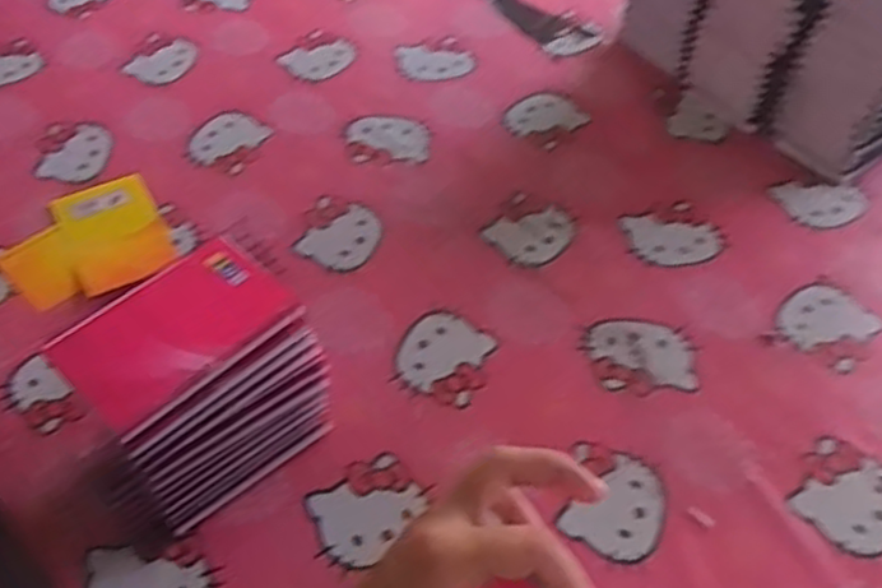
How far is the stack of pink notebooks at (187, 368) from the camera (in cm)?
58.0
